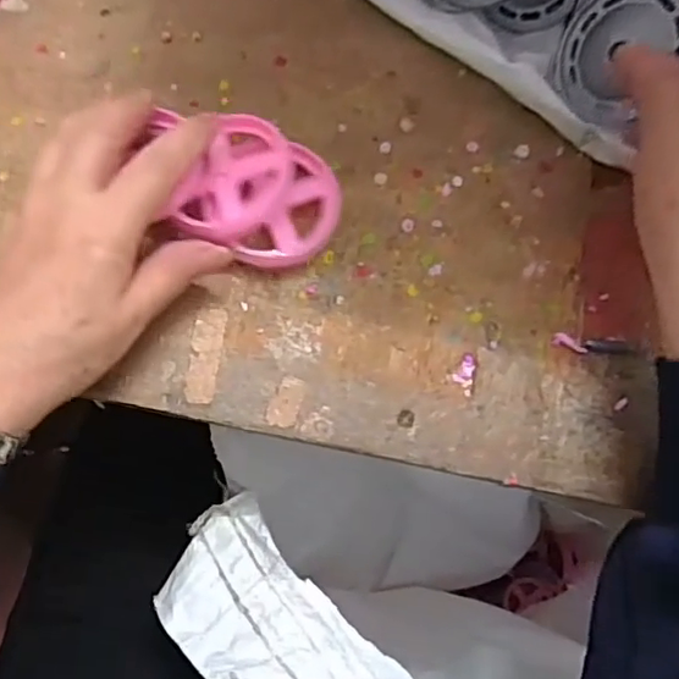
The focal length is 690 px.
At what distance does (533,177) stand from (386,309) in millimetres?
105

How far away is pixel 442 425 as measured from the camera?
1.121 ft

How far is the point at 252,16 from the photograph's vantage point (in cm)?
39.0

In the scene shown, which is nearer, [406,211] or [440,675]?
[406,211]

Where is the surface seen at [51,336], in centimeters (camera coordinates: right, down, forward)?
(-11.6, -0.1, 26.5)

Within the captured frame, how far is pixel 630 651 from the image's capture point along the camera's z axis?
300mm

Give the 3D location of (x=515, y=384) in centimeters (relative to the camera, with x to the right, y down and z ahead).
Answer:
(8.2, 2.4, 35.4)

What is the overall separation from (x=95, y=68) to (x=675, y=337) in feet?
0.998

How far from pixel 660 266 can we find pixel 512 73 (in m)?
0.129

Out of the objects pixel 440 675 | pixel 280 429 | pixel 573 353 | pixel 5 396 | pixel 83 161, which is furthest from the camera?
pixel 440 675

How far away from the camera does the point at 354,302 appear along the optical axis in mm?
352

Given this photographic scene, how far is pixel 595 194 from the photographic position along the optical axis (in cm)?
39.5

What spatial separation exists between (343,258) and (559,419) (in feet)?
0.425

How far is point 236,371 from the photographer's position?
330mm

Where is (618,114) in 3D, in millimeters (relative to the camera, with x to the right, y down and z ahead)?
(126, -103, 371)

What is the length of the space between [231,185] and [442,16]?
14.0 cm

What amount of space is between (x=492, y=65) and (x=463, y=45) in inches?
0.71

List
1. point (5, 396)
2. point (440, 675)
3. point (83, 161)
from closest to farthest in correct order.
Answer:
1. point (5, 396)
2. point (83, 161)
3. point (440, 675)

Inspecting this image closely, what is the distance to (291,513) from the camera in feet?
2.056

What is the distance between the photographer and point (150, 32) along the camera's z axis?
0.377 metres

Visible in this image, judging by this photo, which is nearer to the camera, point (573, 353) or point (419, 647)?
point (573, 353)

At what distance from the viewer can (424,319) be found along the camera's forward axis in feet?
1.169

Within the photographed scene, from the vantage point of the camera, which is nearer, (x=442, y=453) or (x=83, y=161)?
(x=83, y=161)
